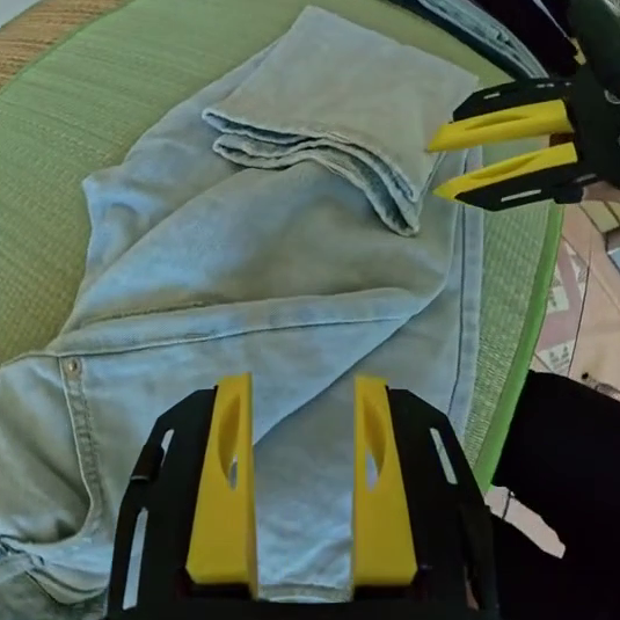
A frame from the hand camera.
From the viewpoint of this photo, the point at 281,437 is 18.1 centimetres away.
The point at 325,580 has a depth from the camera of 16.1 centimetres.
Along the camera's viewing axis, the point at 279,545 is 16.0 centimetres out.
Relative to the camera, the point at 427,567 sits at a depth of 5.2 centimetres.
